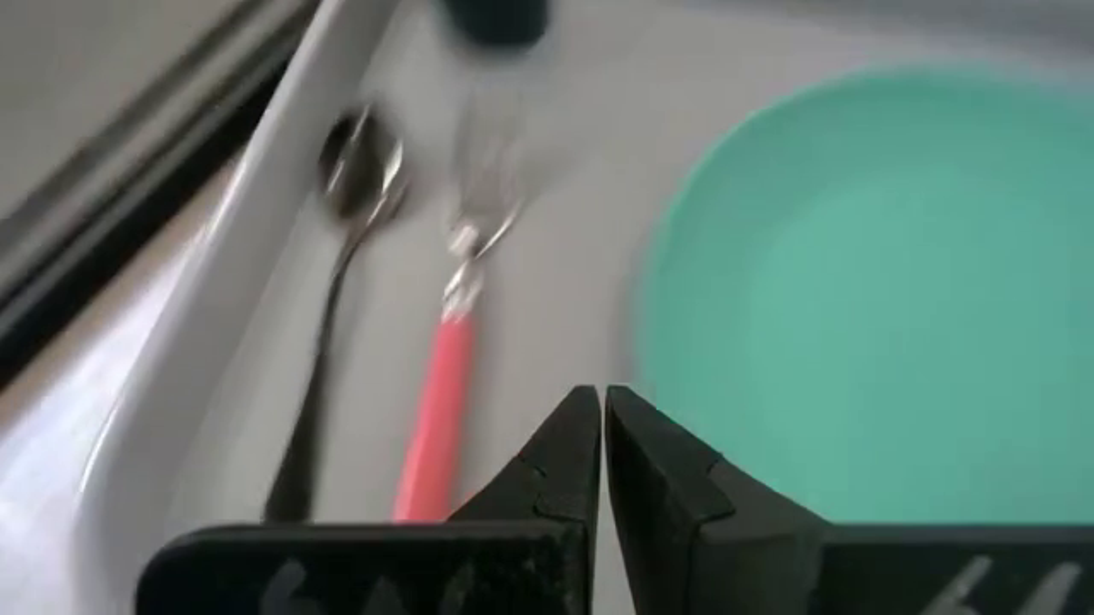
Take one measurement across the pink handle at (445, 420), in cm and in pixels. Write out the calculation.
True span ≈ 1.7 cm
Edge pixels: (417, 415), (461, 423)
Span in pixels = sqrt((461 - 417)^2 + (423 - 415)^2) = 45 px
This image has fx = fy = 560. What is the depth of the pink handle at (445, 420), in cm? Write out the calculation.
Distance from the camera = focal length * true span / span in pixels = 560 * 1.7 / 45 = 21.2 cm
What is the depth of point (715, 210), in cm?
22.0
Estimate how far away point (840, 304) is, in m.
0.214
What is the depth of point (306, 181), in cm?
23.6
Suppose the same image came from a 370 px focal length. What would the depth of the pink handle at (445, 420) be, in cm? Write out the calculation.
Distance from the camera = focal length * true span / span in pixels = 370 * 1.7 / 45 = 14.0 cm
